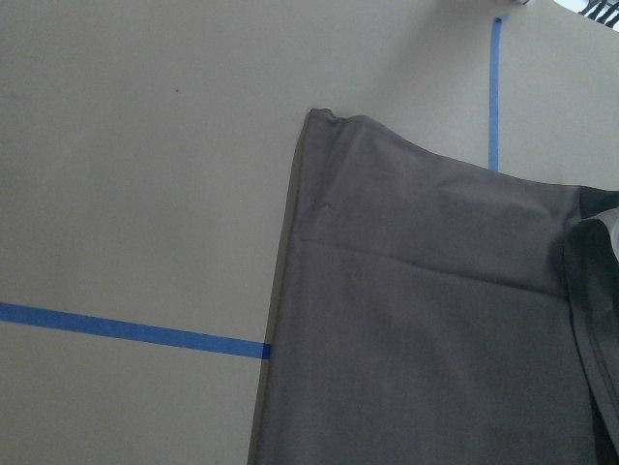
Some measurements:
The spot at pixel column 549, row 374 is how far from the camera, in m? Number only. 0.36
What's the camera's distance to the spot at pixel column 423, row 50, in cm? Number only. 40
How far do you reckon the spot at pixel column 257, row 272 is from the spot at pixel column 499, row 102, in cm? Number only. 28
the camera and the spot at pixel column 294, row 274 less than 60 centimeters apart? Yes
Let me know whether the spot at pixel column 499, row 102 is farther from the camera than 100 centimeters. No
